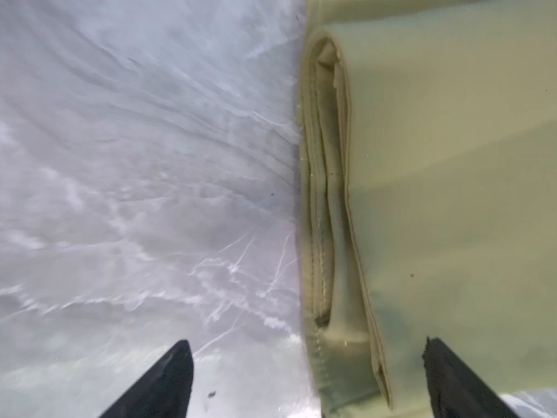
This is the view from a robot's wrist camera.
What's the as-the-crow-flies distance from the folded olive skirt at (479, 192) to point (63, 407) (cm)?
21.7 centimeters.
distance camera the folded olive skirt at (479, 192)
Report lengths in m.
0.130 meters.
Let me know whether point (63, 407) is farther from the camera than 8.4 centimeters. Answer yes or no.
Yes.
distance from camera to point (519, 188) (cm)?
13.3 centimeters.
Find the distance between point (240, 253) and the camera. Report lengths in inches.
5.7 inches.
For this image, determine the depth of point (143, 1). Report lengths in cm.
13.7 centimeters.
